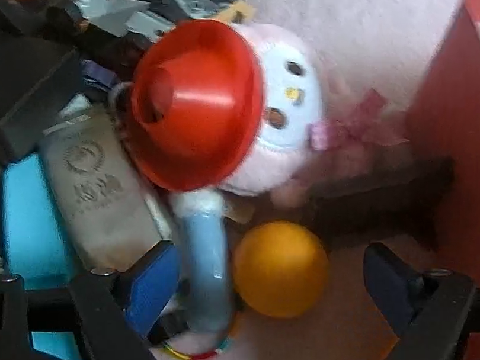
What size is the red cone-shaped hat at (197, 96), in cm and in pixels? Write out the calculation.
Physical span ≈ 6.8 cm
Endpoints: (184, 190), (208, 20)
Span in pixels = √((208 - 184)² + (190 - 20)²) = 172 px
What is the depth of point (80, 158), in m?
0.182
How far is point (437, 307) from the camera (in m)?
0.078
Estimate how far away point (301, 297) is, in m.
0.162
